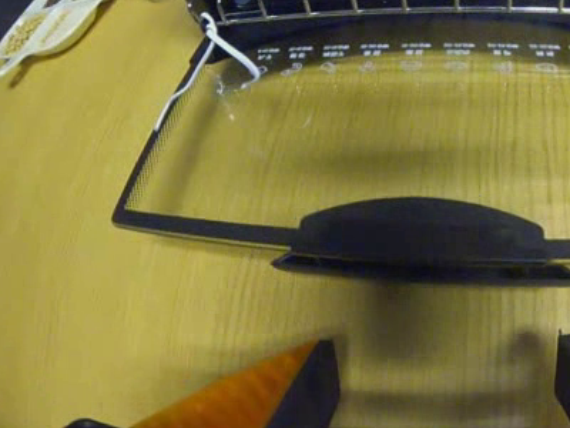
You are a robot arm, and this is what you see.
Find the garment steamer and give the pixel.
There isn't a garment steamer in this view.
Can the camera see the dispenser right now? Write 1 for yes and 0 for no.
0
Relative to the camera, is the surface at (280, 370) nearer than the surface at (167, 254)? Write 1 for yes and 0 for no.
1
